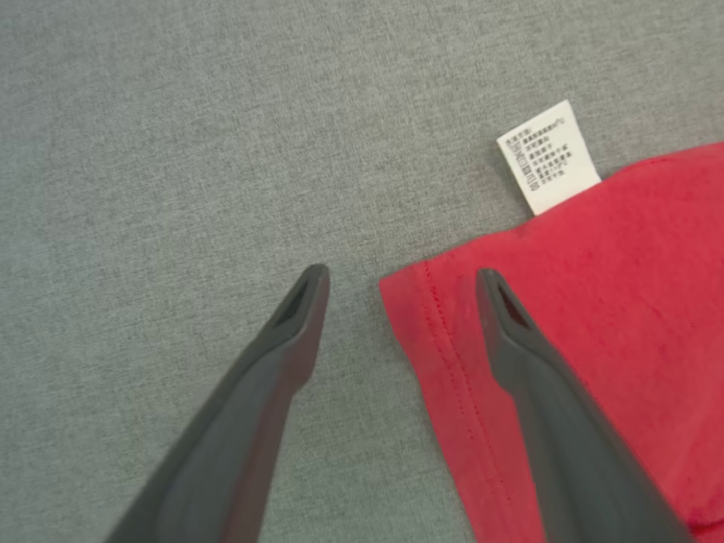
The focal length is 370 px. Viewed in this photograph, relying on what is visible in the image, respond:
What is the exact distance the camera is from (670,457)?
4.96 inches

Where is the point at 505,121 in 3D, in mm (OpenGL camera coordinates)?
(55, 58, -133)

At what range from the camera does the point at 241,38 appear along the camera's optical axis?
14.4 cm

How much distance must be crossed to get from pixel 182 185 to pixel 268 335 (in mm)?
94

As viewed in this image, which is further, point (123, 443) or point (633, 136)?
point (123, 443)

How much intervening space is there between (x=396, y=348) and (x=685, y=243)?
0.11 metres

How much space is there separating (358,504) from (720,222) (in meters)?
0.17

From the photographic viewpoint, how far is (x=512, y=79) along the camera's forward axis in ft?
0.44

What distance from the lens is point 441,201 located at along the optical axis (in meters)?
0.14

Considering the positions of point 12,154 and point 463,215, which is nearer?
point 463,215

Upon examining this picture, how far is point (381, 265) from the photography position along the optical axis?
0.14 m

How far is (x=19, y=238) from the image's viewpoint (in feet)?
0.51

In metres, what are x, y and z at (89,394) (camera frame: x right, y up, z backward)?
(-0.108, -0.049, -0.152)

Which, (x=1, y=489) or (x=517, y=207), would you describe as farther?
(x=1, y=489)

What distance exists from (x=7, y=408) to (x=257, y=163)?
14.7 centimetres

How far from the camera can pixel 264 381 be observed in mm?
72

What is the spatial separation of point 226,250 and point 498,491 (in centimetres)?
13.8

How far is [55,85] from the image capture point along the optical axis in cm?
15.3

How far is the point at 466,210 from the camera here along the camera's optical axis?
135 mm

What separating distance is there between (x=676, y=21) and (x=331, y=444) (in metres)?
0.22

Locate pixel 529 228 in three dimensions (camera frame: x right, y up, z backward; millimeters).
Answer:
(62, 16, -130)
